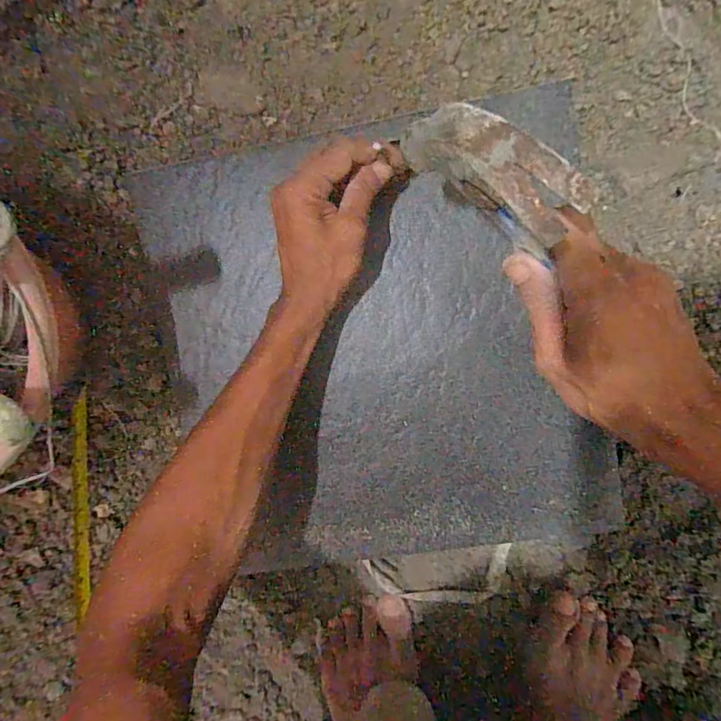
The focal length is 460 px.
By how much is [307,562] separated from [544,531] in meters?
0.234

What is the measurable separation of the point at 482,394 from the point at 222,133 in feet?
1.090

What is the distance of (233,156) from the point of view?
420mm

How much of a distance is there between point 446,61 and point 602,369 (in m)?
0.306

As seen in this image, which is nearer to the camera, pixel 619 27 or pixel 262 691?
pixel 619 27

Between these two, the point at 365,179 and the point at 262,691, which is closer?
the point at 365,179

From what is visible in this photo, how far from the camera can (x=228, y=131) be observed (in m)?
0.418

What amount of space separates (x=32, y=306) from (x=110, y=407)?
183mm

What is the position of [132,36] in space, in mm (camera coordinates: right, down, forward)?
(-199, -282, 405)

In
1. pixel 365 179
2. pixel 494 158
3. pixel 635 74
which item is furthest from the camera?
pixel 635 74

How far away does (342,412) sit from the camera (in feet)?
1.434

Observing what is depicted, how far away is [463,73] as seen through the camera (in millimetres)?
400

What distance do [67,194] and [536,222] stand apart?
1.388 feet

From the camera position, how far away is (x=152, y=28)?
1.324 ft

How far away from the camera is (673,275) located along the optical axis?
426 millimetres

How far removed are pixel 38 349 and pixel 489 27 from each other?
432 millimetres

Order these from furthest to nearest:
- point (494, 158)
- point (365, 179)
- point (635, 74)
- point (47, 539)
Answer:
point (47, 539)
point (635, 74)
point (365, 179)
point (494, 158)

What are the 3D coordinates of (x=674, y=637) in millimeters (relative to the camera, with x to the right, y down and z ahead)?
(290, 257, 430)

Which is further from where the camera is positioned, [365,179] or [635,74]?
[635,74]

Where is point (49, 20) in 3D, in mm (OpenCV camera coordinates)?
(-256, -280, 383)

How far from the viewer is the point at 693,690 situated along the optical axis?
1.365ft

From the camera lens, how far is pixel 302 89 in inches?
16.23

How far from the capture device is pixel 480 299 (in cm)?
41.1
